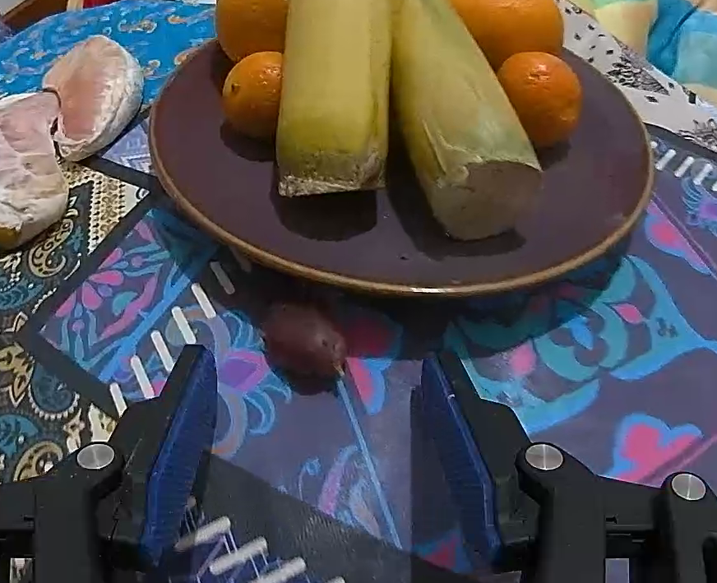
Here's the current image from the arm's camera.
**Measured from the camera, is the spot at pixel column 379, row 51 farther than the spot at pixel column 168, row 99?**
no

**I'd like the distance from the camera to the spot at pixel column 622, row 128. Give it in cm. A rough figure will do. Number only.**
18

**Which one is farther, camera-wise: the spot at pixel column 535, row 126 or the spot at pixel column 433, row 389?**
spot at pixel column 535, row 126

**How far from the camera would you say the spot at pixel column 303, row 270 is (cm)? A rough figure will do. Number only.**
13

